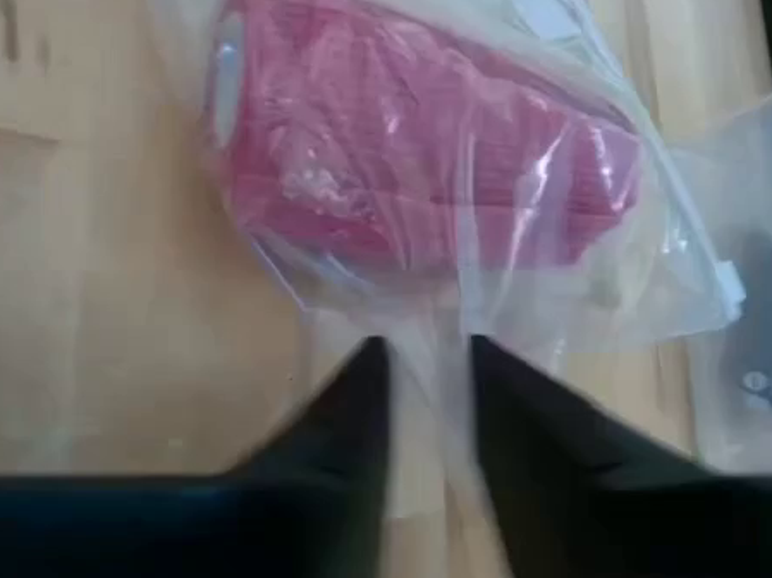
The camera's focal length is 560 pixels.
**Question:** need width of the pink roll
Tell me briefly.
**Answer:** The estimated width of the pink roll is 2.0 inches.

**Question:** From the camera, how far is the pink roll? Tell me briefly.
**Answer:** The depth of the pink roll is 4.3 inches.

